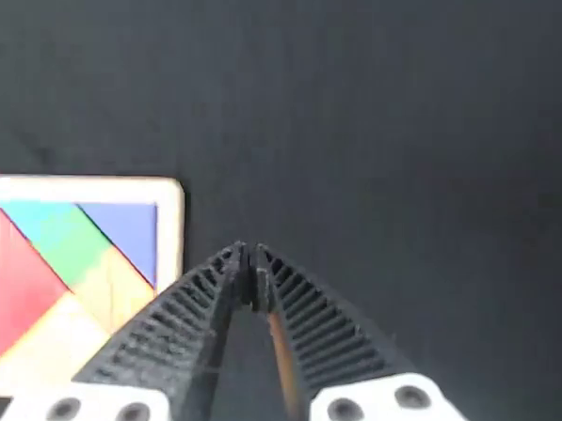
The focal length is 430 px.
the point at column 515, row 289 camera depth ... 23 centimetres
the point at column 152, row 103 distance from lens ... 26 centimetres
straight-line distance the point at column 403, row 4 to the point at column 275, row 373 ... 22 centimetres
camera-to-point at column 275, row 373 distance ... 24 centimetres
d(the point at column 49, row 284, the point at column 515, row 289) ... 26 centimetres
